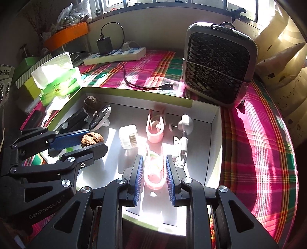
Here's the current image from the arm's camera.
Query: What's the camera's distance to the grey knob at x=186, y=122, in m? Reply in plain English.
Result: Its depth is about 0.134 metres.
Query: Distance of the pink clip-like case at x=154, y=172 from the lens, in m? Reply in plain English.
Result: 0.108 metres or so.
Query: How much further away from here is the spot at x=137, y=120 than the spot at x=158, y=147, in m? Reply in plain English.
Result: That's about 0.028 metres.
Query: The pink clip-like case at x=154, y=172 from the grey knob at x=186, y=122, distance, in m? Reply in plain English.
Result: About 0.067 metres.
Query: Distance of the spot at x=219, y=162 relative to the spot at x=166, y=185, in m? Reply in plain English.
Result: Looks like 0.060 metres.
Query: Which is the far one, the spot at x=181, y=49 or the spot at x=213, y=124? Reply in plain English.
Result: The farther one is the spot at x=181, y=49.
